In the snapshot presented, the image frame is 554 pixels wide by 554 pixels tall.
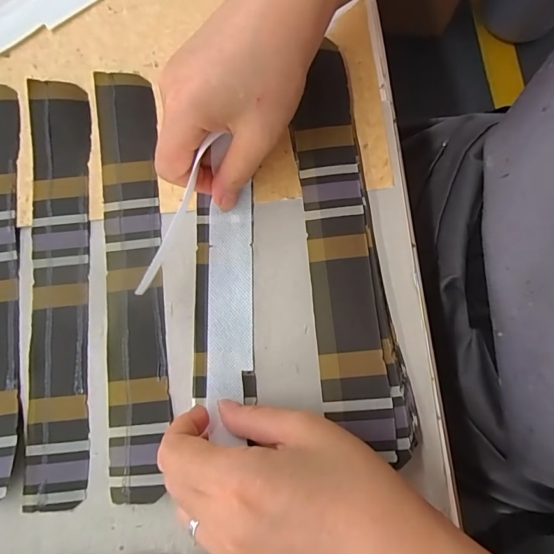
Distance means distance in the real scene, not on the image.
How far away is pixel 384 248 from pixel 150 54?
205 millimetres

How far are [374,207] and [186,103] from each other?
4.91 inches

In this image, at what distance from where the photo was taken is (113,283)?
250 mm

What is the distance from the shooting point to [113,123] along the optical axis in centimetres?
26.4

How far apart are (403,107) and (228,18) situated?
107.7 cm

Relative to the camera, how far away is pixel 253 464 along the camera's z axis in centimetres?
16.5

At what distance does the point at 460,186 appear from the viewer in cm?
31.8

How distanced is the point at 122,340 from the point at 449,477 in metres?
0.20

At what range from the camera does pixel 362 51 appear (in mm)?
269

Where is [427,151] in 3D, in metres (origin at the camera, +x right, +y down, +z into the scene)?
(0.155, -0.129, 0.416)

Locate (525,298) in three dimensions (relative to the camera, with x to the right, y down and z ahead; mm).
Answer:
(117, 10, 191)

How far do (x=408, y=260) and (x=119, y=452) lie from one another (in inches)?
7.93

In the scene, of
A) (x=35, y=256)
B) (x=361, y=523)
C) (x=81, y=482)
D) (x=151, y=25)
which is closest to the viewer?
(x=361, y=523)

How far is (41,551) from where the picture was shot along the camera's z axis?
22.1cm

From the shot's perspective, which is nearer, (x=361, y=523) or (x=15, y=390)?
(x=361, y=523)

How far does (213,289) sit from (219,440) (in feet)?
0.28

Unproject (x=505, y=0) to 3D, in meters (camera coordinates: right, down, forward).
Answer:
(0.549, -0.666, 0.976)

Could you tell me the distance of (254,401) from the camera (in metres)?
0.23

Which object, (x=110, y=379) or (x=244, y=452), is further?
(x=110, y=379)

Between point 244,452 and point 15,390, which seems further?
point 15,390

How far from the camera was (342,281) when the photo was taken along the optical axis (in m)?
0.24

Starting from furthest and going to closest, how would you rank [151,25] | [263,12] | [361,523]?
[151,25]
[263,12]
[361,523]

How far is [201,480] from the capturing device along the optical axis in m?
0.17
